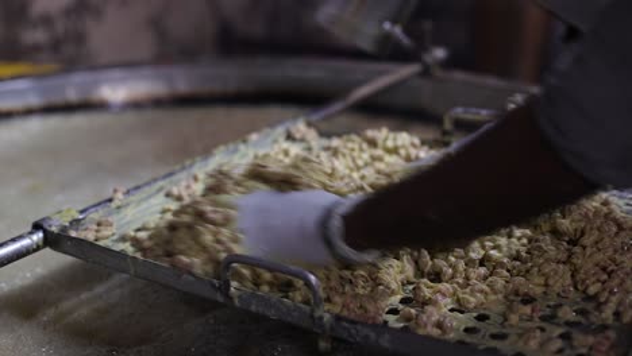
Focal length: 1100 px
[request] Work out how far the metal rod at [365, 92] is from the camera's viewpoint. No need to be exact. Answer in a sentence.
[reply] The depth is 7 ft.
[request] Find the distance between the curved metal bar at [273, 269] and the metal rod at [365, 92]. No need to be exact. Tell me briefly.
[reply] About 3 ft.
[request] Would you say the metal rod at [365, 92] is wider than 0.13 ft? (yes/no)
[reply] no
